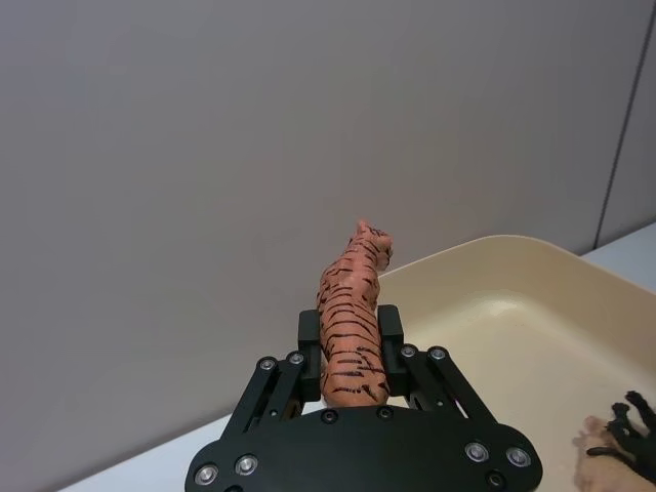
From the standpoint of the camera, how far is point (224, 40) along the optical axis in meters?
0.231

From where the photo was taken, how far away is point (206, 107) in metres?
0.241

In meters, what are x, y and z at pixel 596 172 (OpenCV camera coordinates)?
(0.299, -0.076, 0.450)

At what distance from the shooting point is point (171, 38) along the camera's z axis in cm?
21.8

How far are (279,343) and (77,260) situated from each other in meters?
0.169

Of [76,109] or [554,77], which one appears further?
[554,77]

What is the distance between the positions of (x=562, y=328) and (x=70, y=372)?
1.371 feet

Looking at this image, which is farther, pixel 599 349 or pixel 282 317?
pixel 599 349

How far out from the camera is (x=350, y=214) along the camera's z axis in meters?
0.323

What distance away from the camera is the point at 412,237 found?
36.5cm

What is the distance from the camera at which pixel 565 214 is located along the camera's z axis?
1.504ft

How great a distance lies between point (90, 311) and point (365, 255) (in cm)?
19.4

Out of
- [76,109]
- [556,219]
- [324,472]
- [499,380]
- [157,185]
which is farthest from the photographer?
[556,219]

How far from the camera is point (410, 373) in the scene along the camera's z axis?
0.149m

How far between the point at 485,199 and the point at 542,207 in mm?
93

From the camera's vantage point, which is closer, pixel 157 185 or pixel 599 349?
pixel 157 185

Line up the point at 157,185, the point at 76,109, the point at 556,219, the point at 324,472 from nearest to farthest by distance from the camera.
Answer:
the point at 324,472, the point at 76,109, the point at 157,185, the point at 556,219

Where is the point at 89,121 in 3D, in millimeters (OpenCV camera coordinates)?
(-130, -64, 217)

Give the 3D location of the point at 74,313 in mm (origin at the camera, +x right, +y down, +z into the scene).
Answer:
(-163, 47, 256)

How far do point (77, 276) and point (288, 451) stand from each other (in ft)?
0.663

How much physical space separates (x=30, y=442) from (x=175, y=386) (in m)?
0.098

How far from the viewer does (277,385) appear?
0.478ft

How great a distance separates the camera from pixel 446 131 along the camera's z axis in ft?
1.090
